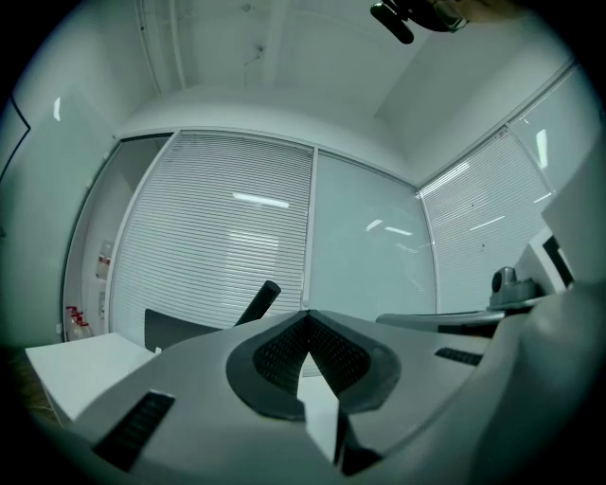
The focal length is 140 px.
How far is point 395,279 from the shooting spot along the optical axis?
0.93 m

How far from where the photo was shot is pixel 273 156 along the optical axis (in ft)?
3.19

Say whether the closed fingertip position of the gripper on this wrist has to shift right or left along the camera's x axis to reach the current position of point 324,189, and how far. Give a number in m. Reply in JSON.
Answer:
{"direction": "right", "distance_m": 0.136}

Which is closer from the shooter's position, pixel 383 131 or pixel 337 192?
pixel 337 192

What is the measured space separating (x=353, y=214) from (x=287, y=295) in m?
0.71

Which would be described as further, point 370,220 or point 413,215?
point 413,215

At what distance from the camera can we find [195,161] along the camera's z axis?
0.80m

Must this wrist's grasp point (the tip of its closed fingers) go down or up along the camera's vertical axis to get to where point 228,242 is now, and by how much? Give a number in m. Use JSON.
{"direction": "up", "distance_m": 0.046}

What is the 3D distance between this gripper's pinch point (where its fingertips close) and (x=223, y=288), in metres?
0.72

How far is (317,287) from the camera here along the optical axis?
0.79m

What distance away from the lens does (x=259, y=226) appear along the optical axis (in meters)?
0.80

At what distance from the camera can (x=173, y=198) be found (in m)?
0.70

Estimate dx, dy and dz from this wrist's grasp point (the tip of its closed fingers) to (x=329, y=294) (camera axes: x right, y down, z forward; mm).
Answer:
(140, 251, 681)

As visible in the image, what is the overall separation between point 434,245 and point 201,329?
1905mm

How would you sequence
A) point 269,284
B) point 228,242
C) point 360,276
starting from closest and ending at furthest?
point 269,284
point 228,242
point 360,276

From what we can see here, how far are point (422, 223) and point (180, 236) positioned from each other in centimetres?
197.5

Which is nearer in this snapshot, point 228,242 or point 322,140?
point 228,242

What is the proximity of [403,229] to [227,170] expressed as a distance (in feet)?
4.75

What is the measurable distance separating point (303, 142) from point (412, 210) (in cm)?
119.9

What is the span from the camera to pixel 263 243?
0.78m

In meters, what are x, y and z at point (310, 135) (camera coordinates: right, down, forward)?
(0.051, -0.940, 1.100)

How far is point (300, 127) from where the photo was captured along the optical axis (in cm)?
110.9

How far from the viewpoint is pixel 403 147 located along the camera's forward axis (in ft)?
4.93

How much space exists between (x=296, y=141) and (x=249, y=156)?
0.41 meters

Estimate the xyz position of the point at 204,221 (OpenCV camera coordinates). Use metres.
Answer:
(-0.572, -0.118, 0.724)

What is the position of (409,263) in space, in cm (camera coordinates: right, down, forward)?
(85.5, 18.0, 100.4)

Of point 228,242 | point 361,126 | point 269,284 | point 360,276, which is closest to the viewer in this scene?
point 269,284
